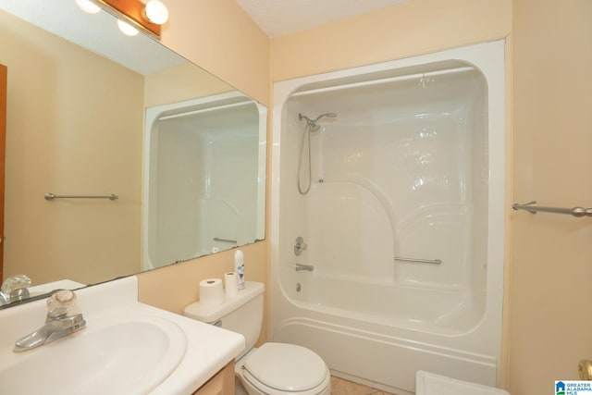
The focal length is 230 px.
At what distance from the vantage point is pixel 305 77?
166 centimetres

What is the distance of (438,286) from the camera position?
195 cm

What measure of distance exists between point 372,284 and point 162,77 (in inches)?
82.5

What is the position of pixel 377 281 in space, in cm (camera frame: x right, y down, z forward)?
(73, 75, 206)

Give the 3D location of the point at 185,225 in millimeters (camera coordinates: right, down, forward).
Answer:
(-614, 154, 1289)

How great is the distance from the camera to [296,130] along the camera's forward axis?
2.05m

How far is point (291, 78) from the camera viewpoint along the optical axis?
1.70m

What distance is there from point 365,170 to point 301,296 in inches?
51.8

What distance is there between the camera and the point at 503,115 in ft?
4.02

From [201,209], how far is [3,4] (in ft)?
3.35

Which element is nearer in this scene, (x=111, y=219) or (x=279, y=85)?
(x=111, y=219)

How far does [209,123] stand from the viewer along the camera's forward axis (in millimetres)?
1486

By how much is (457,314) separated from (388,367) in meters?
0.75

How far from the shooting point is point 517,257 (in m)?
1.15

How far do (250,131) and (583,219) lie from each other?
168 centimetres

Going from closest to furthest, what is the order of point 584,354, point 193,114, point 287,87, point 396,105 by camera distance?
point 584,354 < point 193,114 < point 287,87 < point 396,105

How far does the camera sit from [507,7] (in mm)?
1204

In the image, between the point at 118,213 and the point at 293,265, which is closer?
the point at 118,213

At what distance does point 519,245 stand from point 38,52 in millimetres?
2049

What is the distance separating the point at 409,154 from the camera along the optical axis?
6.96 feet

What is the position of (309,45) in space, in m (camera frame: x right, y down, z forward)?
(0.09, -1.07, 1.64)

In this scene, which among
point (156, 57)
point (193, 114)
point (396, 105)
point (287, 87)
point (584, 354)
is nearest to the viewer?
point (584, 354)

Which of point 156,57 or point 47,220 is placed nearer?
point 47,220
